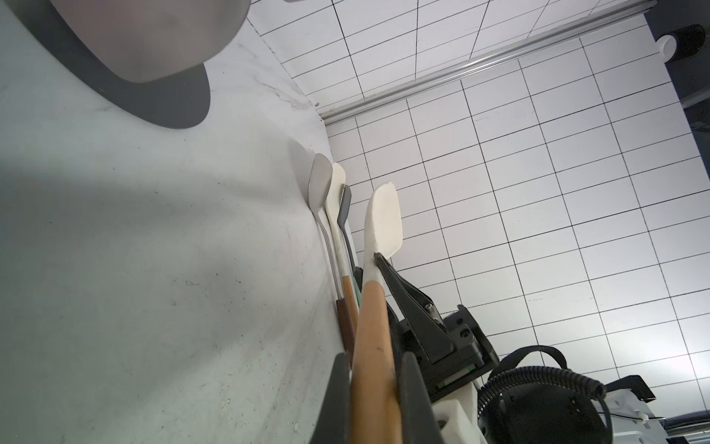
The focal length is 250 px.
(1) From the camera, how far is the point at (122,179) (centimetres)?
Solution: around 14.8 cm
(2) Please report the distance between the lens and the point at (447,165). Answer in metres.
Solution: around 0.722 m
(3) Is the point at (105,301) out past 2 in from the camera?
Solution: yes
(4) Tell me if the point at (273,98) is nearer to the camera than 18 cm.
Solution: no
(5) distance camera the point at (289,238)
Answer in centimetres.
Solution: around 34.0 cm
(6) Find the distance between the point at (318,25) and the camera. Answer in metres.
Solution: around 0.478 m
